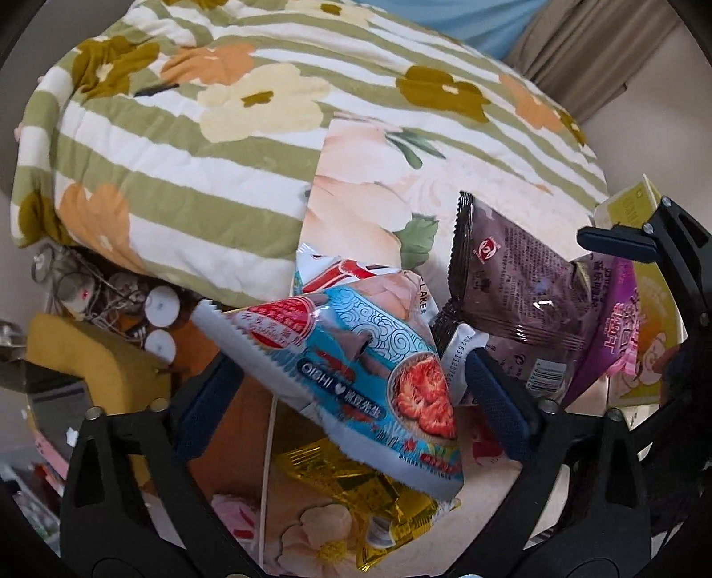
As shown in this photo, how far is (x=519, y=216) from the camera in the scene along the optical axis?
24.9 cm

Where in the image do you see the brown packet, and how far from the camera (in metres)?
(512, 289), 0.116 metres

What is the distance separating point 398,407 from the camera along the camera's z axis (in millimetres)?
90

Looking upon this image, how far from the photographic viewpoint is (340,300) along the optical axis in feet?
0.335

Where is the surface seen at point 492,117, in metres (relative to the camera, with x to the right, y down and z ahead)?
(0.371, -0.420, 0.590)

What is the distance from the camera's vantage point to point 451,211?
0.224 meters

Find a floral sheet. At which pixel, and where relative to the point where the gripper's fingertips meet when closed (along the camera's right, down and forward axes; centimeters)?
(356,200), offset (0.1, -8.9, 7.2)

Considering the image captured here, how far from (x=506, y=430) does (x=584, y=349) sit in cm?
8.3

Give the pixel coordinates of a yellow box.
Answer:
(645, 311)

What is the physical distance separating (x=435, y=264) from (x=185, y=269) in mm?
391

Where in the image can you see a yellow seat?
(89,356)

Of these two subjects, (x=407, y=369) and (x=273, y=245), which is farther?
(x=273, y=245)

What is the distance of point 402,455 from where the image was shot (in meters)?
0.081

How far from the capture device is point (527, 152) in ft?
1.970

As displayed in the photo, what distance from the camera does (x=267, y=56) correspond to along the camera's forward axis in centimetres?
48.5

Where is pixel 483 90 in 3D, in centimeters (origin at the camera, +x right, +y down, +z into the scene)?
(37.6, -53.5, 61.3)

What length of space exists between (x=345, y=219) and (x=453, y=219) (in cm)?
9.5

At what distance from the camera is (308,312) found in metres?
0.097

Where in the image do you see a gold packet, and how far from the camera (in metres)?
[356, 489], 0.105 metres

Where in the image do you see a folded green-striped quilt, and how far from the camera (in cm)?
(200, 156), 39.3 cm

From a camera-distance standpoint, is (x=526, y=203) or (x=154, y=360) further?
(x=154, y=360)

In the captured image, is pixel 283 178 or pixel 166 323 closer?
pixel 283 178

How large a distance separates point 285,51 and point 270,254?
531 mm
